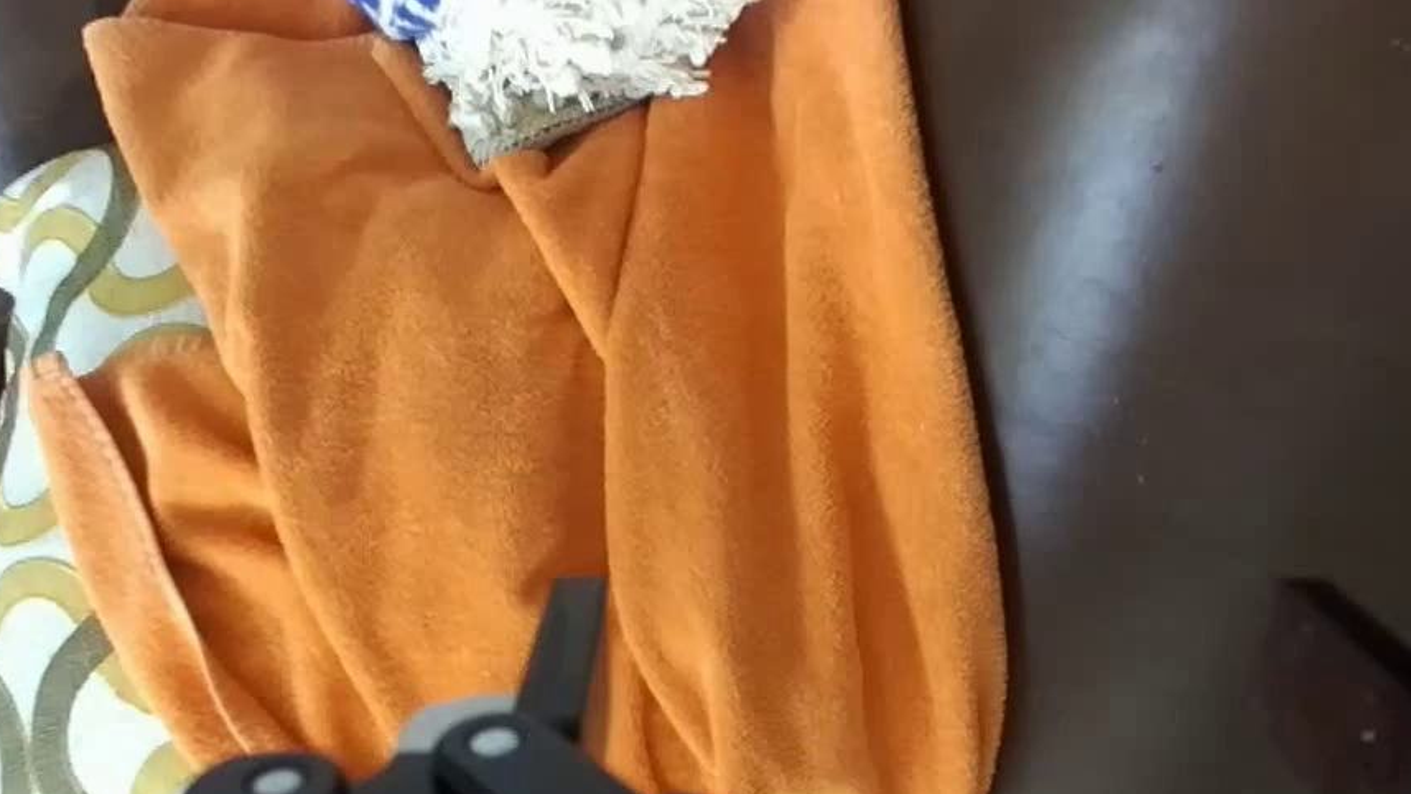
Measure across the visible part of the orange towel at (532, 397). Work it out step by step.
Real span ≈ 41.6 cm
Edges: (32, 401), (967, 394)
Apparent span = √((967 - 32)² + (401 - 394)²) = 935 px
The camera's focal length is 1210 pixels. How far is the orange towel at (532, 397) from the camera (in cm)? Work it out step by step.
Distance = focal length · real span / apparent span = 1210 · 41.6 / 935 = 53.8 cm
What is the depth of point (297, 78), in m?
0.61
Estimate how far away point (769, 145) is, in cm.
55.5
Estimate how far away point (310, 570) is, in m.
0.51
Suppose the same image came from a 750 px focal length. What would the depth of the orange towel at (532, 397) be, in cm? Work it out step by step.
Distance = focal length · real span / apparent span = 750 · 41.6 / 935 = 33.4 cm
